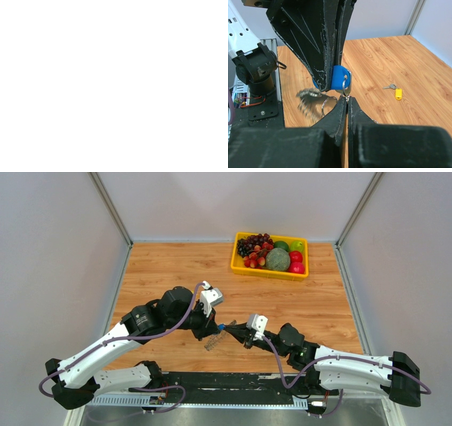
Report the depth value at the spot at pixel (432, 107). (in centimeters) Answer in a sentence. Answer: The image puts the spot at pixel (432, 107) at a depth of 47.7 cm.
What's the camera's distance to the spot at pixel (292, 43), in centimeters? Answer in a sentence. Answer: The spot at pixel (292, 43) appears at a camera distance of 14.2 cm.
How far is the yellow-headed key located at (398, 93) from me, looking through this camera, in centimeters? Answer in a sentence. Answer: Measured from the camera, the yellow-headed key located at (398, 93) is 49.7 cm away.
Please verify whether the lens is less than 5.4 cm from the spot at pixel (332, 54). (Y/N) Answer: N.
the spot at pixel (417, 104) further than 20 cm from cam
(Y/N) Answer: Y.
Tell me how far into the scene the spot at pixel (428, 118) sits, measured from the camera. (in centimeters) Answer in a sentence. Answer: Along the camera's viewing axis, the spot at pixel (428, 118) is 44.3 cm out.
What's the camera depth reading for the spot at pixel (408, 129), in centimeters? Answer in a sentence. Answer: The image puts the spot at pixel (408, 129) at a depth of 3.3 cm.
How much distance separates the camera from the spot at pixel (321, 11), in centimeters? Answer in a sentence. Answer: The spot at pixel (321, 11) sits 10.6 cm from the camera.
